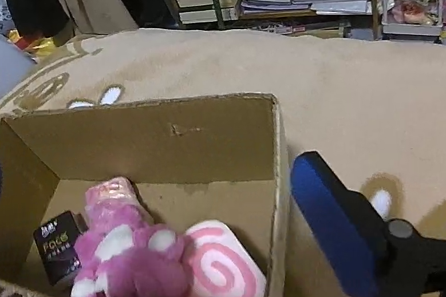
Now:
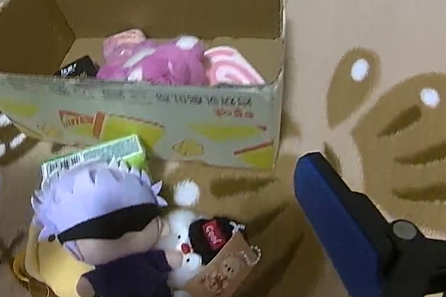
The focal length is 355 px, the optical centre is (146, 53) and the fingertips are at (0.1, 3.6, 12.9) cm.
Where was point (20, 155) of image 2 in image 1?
out of view
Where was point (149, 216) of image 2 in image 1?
out of view
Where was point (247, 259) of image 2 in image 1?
out of view
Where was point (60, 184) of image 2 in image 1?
out of view
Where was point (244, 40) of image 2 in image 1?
[243, 184]
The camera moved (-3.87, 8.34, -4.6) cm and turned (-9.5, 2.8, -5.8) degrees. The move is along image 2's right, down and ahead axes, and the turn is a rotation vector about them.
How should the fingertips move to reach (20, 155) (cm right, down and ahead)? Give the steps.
Match in image 1: out of view, so can't triangulate
Depth ≈ 32.6 cm
Right of the camera ≈ -12.5 cm
Down from the camera ≈ 10.2 cm
Offset = (right, down, depth) - fingertips = (-12.5, 10.2, 32.6) - (0.1, 3.6, 12.9) = (-12.6, 6.6, 19.7) cm
Between the fingers? no
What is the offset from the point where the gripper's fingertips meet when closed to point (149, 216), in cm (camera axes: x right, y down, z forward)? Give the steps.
Match in image 1: out of view, so can't triangulate
Depth ≈ 19.8 cm
Right of the camera ≈ 0.1 cm
Down from the camera ≈ 9.8 cm
Offset = (right, down, depth) - fingertips = (0.1, 9.8, 19.8) - (0.1, 3.6, 12.9) = (0.0, 6.2, 6.9) cm
Between the fingers? no
